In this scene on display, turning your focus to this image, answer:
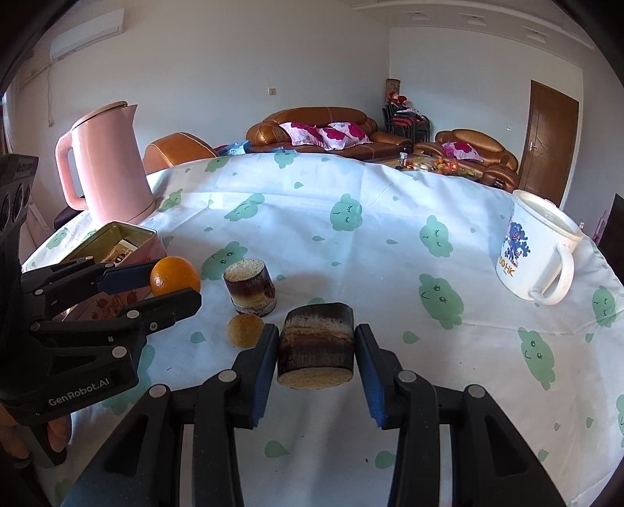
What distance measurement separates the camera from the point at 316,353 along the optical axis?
0.097 metres

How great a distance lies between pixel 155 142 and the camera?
43.14 inches

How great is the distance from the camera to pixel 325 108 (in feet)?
8.616

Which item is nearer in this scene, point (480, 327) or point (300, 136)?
point (480, 327)

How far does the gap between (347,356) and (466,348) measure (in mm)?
118

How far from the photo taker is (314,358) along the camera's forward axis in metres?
0.096

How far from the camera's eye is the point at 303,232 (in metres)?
0.282

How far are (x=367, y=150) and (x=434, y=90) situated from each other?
2.185 meters

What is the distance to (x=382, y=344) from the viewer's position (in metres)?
0.162

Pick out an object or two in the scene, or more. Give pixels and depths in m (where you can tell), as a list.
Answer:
- pink kettle [105,163]
- small brown round fruit [245,329]: 0.153 m
- white printed mug [534,253]
- tin box [114,239]: 0.261 m

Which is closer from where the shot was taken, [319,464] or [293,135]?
[319,464]

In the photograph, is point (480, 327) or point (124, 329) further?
point (480, 327)

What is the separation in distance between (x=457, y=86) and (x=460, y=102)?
0.970 feet

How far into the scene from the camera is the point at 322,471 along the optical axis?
0.096 meters

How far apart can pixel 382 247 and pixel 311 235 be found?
3.22 inches

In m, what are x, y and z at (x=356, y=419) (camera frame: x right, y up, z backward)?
(0.025, -0.089, -0.121)

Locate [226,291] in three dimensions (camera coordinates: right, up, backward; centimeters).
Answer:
(-8.0, -2.1, -20.7)

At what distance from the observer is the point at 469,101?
247.1 cm
